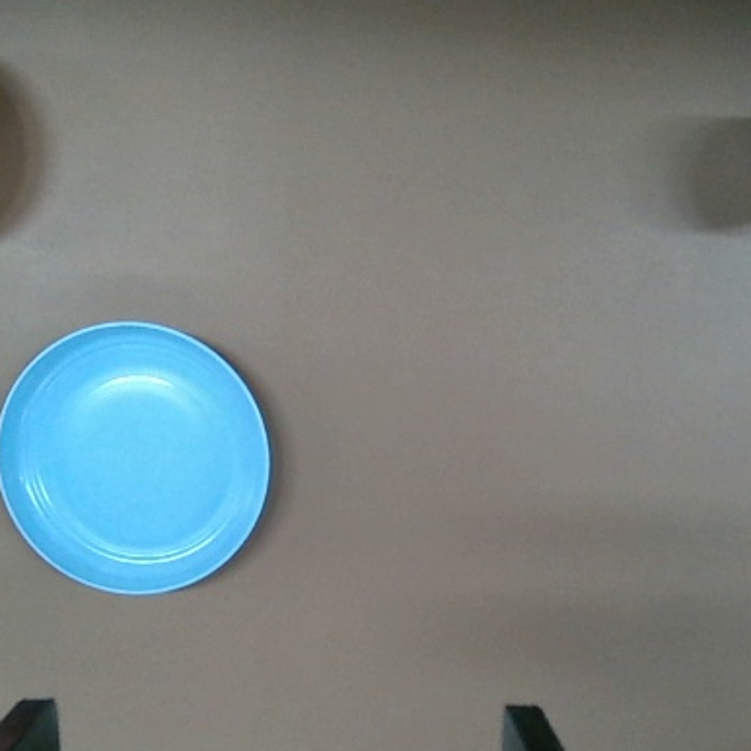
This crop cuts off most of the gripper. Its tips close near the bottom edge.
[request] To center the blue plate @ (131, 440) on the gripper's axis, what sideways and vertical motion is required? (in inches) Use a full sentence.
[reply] 5.4 inches to the left and 0.8 inches up should do it.
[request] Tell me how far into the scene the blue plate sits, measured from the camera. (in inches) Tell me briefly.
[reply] Maybe 21.9 inches.
